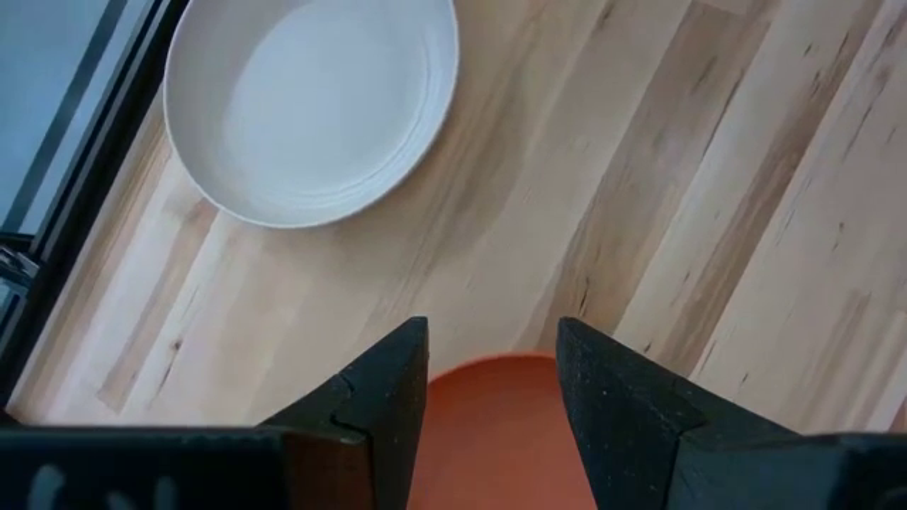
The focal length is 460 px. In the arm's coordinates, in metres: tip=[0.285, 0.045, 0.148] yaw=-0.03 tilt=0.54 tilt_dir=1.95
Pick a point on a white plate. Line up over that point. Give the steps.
White plate: at (309, 80)
Spot straight below the gripper: (539, 330)
Offset right in the image: about -0.148 m
Offset up in the image: about 0.168 m
Image right, in the arm's axes = (cos(yaw), sin(yaw)) = (cos(-0.03), sin(-0.03)) = (1.000, -0.030)
Image up, in the arm's axes = (-sin(yaw), cos(yaw)) = (0.030, 1.000)
Move = offset right * image right + offset up * image up = -0.148 * (1.000, -0.030) + 0.168 * (0.030, 1.000) = (-0.143, 0.172) m
New position = tip + move = (0.285, 0.045) + (-0.143, 0.172) = (0.142, 0.217) m
Distance to move = sqrt((-0.143)^2 + 0.172^2) = 0.224 m
Lined up before the move (within 0.02 m)? 0.224 >= 0.02, so no
